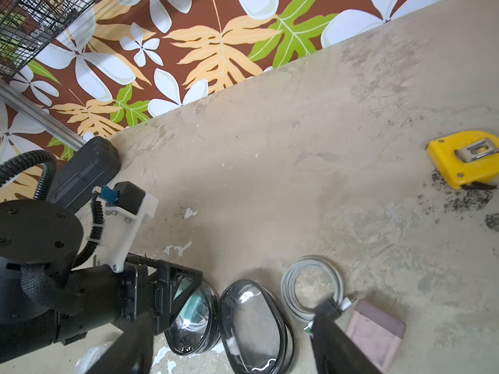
As the camera sees it, on which side, left or right, is the pink plug located at (375, 332) free to be touched without a sideways swipe also catching the yellow tape measure located at (468, 156)?
left
Putting the pink plug located at (375, 332) into the spot the yellow tape measure located at (468, 156) currently occupies means moving it which way in the image, right or left?
right
